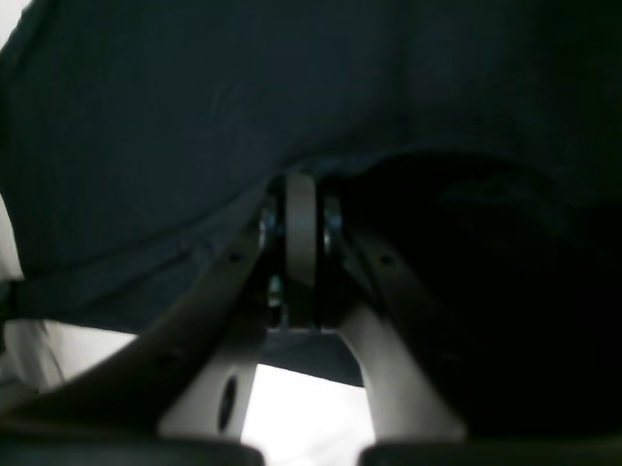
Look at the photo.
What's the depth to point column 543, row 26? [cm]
Looks like 10.7 cm.
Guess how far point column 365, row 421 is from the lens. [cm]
The depth is 17.3 cm.
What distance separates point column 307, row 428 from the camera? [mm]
200 mm from the camera.
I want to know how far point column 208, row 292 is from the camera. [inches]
The depth is 2.9 in.
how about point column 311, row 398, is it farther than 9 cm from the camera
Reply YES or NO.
YES
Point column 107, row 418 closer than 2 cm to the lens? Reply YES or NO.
NO
